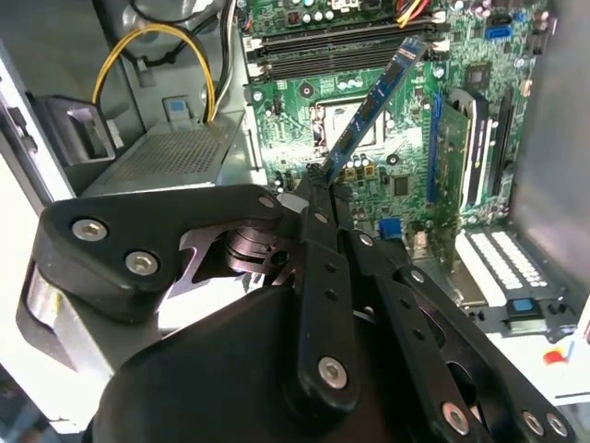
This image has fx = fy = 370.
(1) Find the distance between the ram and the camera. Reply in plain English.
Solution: The ram sits 15.0 centimetres from the camera.
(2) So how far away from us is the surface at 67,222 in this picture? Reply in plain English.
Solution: The estimated depth of the surface at 67,222 from the camera is 7.1 centimetres.
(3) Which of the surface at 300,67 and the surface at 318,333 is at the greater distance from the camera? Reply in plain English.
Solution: Between the surface at 300,67 and the surface at 318,333, the one lying at greater depth is the surface at 300,67.
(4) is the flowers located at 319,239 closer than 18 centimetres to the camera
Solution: I don't see the flowers anywhere in the frame.
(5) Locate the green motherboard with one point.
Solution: 304,106
